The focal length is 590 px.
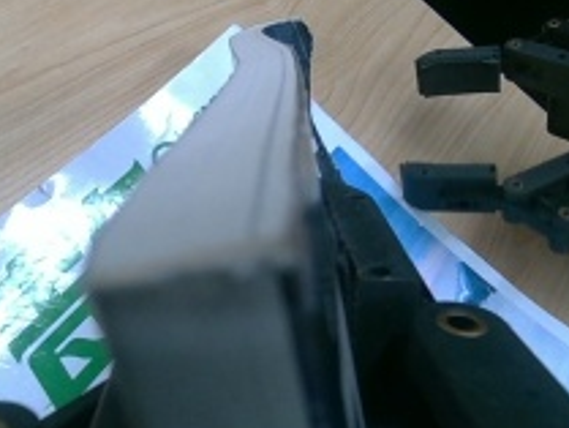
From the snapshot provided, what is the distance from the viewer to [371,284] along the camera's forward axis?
79 mm

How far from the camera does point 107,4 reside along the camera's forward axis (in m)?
0.28

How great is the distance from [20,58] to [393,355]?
22.6 cm

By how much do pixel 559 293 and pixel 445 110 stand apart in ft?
0.39

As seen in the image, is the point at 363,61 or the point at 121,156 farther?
the point at 363,61

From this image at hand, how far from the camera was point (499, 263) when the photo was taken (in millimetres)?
320

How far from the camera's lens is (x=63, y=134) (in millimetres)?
238

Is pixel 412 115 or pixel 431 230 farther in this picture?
pixel 412 115

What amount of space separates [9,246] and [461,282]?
0.19 meters

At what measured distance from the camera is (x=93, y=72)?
0.26 meters

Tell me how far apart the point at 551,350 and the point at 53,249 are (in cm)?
22.0

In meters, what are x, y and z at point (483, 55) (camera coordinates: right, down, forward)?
(0.096, -0.077, 0.295)

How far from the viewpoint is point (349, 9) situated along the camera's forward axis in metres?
0.36

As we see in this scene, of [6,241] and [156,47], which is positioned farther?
[156,47]

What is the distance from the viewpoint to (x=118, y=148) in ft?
0.74

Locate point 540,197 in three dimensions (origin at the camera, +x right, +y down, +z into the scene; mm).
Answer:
(99, -7, 242)

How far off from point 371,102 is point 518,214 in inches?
4.58

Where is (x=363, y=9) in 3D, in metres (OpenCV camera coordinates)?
(0.048, -0.127, 0.370)

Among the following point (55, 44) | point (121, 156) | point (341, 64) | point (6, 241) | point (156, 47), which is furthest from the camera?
point (341, 64)

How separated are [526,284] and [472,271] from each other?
0.199 ft

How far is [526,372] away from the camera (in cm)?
6.7

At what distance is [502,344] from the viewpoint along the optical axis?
71mm

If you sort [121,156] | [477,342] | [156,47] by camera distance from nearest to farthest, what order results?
[477,342] → [121,156] → [156,47]
